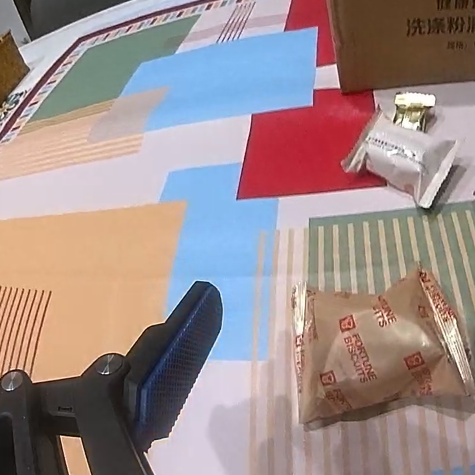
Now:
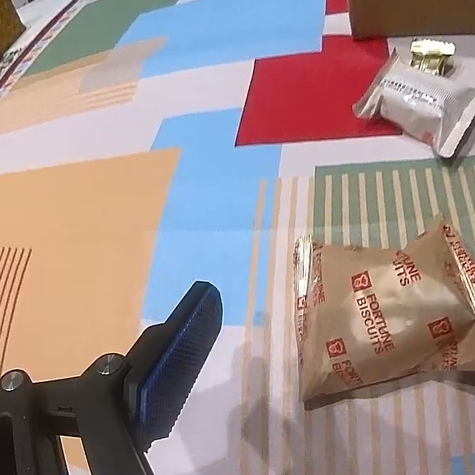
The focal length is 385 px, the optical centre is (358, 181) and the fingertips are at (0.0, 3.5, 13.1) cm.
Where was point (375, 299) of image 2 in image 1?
[359, 338]
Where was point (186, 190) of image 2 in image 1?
[193, 241]
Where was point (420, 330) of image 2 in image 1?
[398, 363]
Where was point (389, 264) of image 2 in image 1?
[370, 308]
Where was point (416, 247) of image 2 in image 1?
[394, 293]
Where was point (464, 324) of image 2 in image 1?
[434, 358]
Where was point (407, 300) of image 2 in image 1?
[386, 338]
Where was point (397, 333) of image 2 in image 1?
[379, 366]
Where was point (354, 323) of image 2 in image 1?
[343, 358]
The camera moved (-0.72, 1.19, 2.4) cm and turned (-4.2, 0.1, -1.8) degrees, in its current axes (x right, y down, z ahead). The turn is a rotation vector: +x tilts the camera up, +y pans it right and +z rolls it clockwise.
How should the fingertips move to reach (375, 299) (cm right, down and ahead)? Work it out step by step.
Match in image 1: (359, 338)
Lens distortion: small
Without the rotation = (359, 338) rotated by (4.2, -0.1, 1.8) degrees = (354, 306)
Parallax in x = 354 - 375 = -21 px
Pixels from centre = 354 - 358 = -4 px
Depth = (focal length × move right - pixels from centre × move ahead) / parallax = (385 × (-0.72) - (-4) × 2.4) / (-21) = (-277.2 - (-9.6)) / (-21) = -267.6 / (-21) = 12.7 cm
Right of the camera = (x - centre x) × depth / focal length = (375 - 358) × 12.7 / 385 = 0.6 cm
Down from the camera = (y - centre y) × depth / focal length = (299 - 181) × 12.7 / 385 = 3.9 cm
Offset = (right, down, depth) - fingertips = (0.6, 3.9, 12.7) - (0.0, 3.5, 13.1) = (0.6, 0.4, -0.4) cm
Between the fingers? yes
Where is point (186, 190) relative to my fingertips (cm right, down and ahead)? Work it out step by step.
Match in image 1: (193, 241)
Lens distortion: too large to triangulate
Estimated depth ≈ 19.9 cm
Right of the camera ≈ -9.5 cm
Down from the camera ≈ 0.5 cm
Offset = (right, down, depth) - fingertips = (-9.5, 0.5, 19.9) - (0.0, 3.5, 13.1) = (-9.5, -3.0, 6.8) cm
Between the fingers? no
